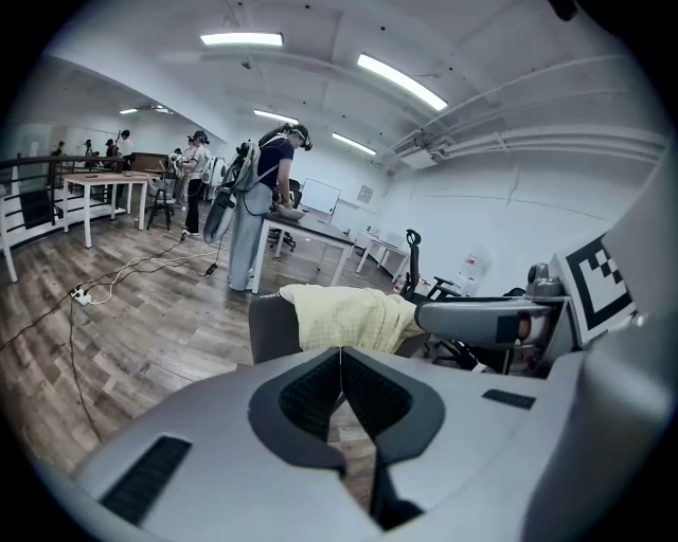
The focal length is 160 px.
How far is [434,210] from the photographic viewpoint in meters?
2.725

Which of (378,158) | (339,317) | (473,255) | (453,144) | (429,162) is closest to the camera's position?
(339,317)

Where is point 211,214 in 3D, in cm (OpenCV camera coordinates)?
(-99.0, -43.7, 100.9)

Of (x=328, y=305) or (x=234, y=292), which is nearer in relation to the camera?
(x=328, y=305)

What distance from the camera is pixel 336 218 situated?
499.2 centimetres

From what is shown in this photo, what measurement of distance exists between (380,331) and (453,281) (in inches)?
85.58

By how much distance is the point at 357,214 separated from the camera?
5.072 meters

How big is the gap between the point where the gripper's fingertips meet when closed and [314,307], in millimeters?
91

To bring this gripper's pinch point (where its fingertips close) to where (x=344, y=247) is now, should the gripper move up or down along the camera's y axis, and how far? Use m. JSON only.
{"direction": "up", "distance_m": 0.252}

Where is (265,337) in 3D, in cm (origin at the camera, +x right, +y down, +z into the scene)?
(-14.6, 13.2, 28.8)

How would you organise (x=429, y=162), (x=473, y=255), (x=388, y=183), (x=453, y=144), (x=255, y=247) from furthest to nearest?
(x=388, y=183) > (x=429, y=162) > (x=453, y=144) > (x=473, y=255) > (x=255, y=247)

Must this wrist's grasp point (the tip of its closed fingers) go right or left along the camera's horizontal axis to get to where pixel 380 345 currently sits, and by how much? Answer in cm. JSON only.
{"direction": "right", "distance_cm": 4.5}

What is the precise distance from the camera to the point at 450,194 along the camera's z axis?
2.390m

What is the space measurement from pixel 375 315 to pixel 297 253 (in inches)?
105.88

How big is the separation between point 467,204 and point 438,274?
123.7 centimetres

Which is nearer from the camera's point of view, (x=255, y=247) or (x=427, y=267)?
(x=255, y=247)

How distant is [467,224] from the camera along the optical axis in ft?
6.510

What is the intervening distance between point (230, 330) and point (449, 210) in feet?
10.994

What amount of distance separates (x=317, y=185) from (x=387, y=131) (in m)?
2.420

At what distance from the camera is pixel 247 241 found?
45.70 inches

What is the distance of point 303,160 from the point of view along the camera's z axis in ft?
13.507

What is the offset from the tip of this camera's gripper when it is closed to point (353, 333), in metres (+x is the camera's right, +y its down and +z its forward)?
(0.009, 0.025, 0.079)

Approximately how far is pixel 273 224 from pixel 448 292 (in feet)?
4.951

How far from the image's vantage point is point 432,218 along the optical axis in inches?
107.41

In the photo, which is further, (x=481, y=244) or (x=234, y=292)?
(x=481, y=244)

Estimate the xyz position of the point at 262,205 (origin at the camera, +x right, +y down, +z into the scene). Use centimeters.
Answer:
(-59.2, -50.0, 111.3)

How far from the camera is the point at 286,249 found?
2753mm
